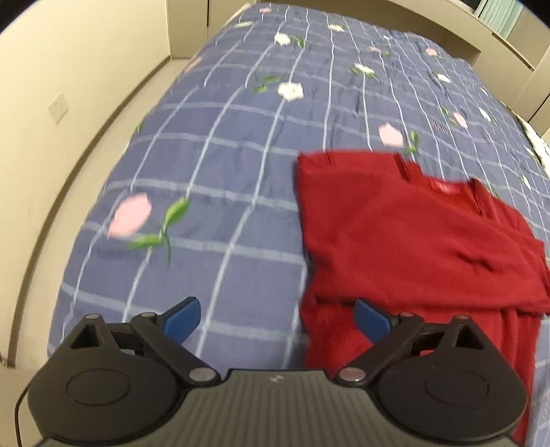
distance camera the red sweater near column 405, row 240
(A) 34.6 cm
(B) 23.7 cm
(C) 16.3 cm
Answer: (B)
Is point column 482, row 214 less than 20 cm from the camera?
(A) No
(B) Yes
Answer: (A)
Distance of point column 371, row 332 from the lens?
(A) 11.4 cm
(B) 6.0 cm
(C) 41.4 cm
(D) 21.7 cm
Answer: (A)
Find the distance between point column 241, row 28 and the camera.
(A) 48.2 cm
(B) 24.0 cm
Answer: (A)
Estimate how far from the lens point column 222, row 37 is.
(A) 97.3 cm
(B) 46.0 cm
Answer: (B)
Which is farther from the spot the photo was taken from, point column 325, row 293 or point column 316, row 115?
(A) point column 316, row 115
(B) point column 325, row 293
Answer: (A)
How far does point column 190, row 111 lie from the point of view of this shot?
(A) 13.1 cm
(B) 29.7 cm
(C) 19.7 cm
(D) 8.7 cm
Answer: (B)
